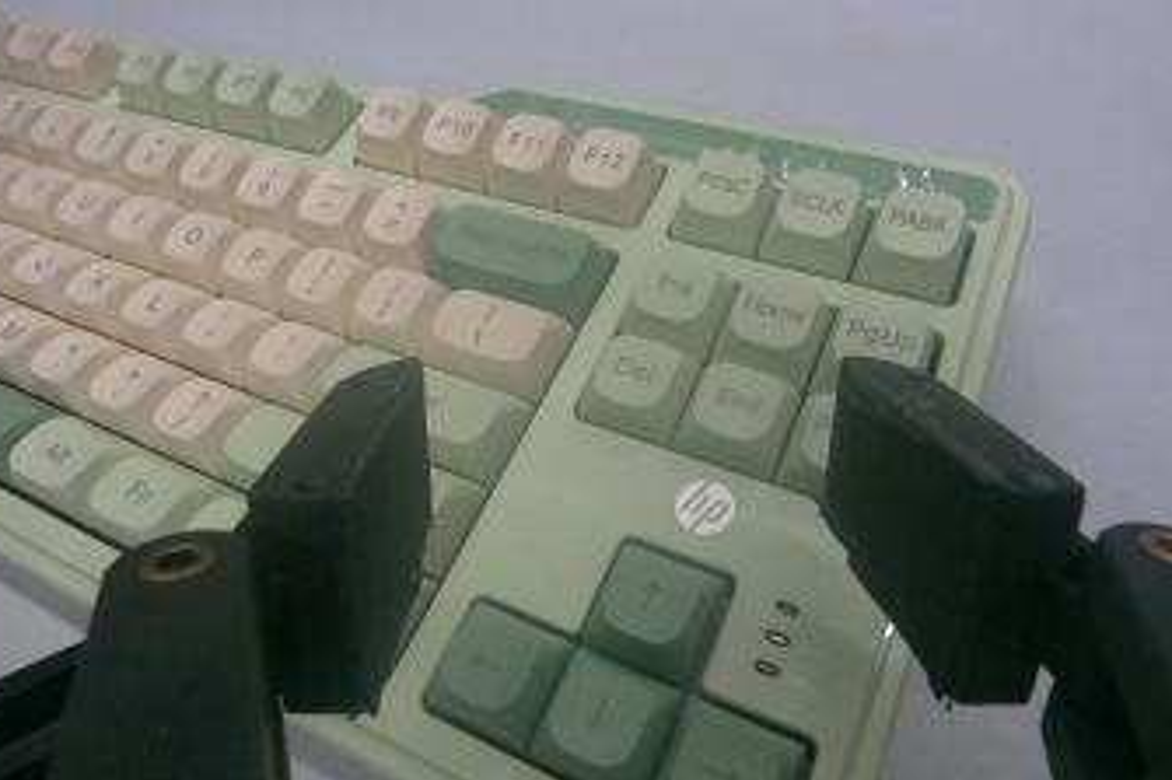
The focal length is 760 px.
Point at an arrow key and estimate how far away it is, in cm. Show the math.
Position in the image: (606, 673)
Edge pixels: (550, 701), (661, 752)
Span in the image = √((661 - 550)² + (752 - 701)²) = 122 px
True span ≈ 1.7 cm
Depth = focal length × true span / span in the image = 760 × 1.7 / 122 = 10.6 cm
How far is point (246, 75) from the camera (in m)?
0.20
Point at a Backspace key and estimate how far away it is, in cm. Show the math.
Position in the image: (519, 253)
Edge pixels: (434, 234), (601, 286)
Span in the image = √((601 - 434)² + (286 - 234)²) = 175 px
True span ≈ 3.7 cm
Depth = focal length × true span / span in the image = 760 × 3.7 / 175 = 16.1 cm
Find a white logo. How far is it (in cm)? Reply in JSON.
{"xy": [704, 508], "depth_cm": 12.7}
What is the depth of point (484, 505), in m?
0.13
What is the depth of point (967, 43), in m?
0.23
